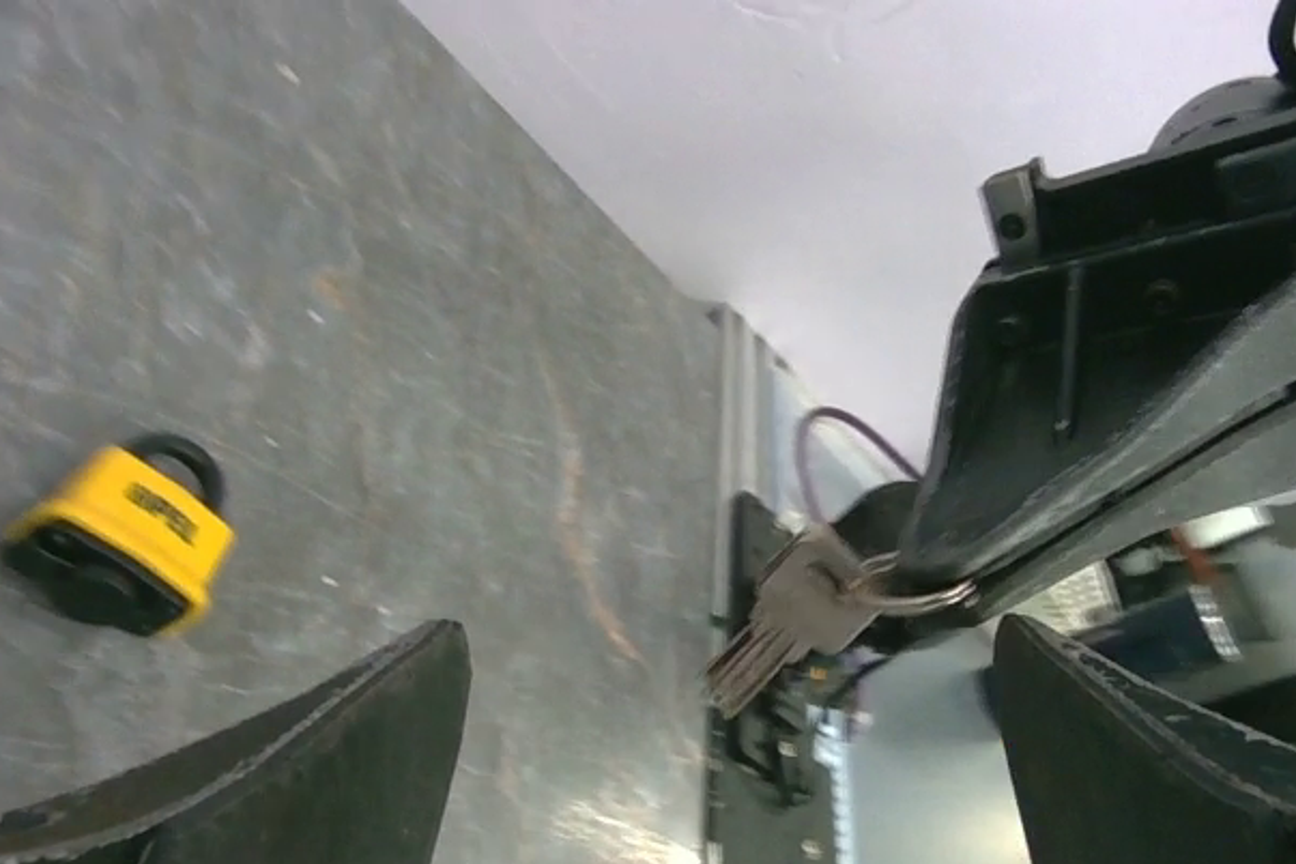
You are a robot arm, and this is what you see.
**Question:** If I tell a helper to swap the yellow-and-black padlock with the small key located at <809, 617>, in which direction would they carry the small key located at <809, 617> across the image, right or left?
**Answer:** left

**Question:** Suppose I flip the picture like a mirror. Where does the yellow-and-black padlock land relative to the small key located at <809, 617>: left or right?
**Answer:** right

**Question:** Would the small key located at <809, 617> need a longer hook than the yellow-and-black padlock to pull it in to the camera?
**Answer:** no

